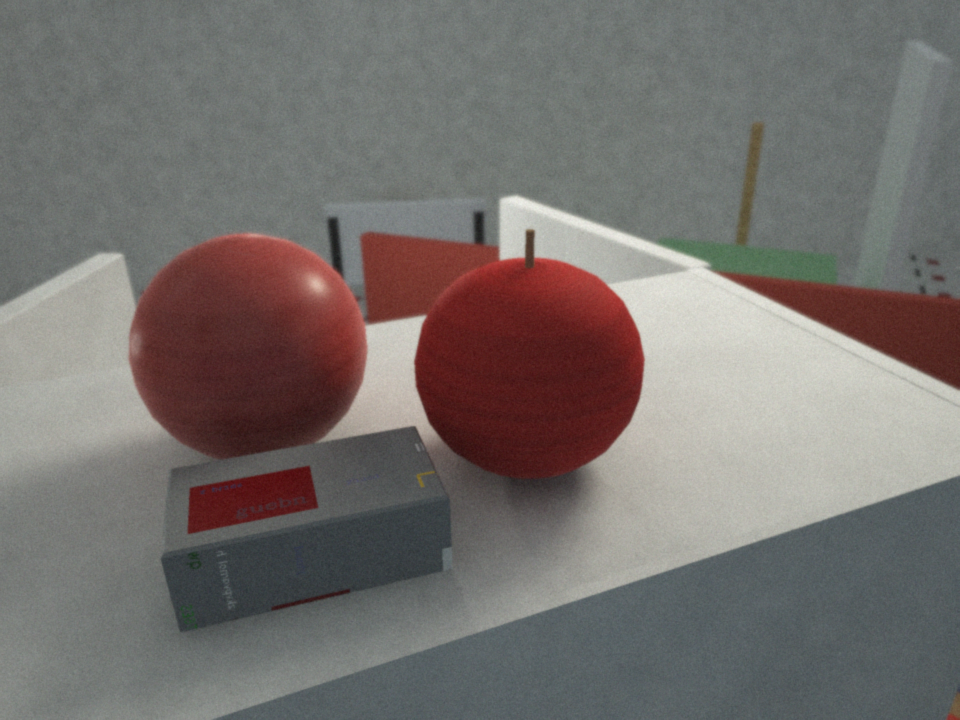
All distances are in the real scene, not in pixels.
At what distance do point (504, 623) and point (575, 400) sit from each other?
0.055 metres

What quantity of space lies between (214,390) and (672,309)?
0.685 ft

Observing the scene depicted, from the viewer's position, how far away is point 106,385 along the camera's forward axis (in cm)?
27.2

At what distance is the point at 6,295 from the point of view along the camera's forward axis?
146.83 inches

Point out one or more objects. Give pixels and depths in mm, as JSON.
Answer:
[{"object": "ball", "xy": [247, 346], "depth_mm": 187}]

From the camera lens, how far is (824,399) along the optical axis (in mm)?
254

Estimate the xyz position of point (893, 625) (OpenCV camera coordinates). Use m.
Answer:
(0.131, 0.084, 0.235)

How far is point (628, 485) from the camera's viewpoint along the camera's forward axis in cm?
21.2

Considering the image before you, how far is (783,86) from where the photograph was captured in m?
3.633

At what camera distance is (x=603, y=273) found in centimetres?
43.5

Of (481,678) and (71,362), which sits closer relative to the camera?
(481,678)

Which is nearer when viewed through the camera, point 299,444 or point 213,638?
point 213,638

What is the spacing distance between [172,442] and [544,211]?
11.97 inches

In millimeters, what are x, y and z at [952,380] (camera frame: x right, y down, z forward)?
(498, 22, 783)

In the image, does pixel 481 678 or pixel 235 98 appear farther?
pixel 235 98

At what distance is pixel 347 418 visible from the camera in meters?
0.248

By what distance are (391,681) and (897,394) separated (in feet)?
0.650

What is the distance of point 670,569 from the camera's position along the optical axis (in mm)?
181
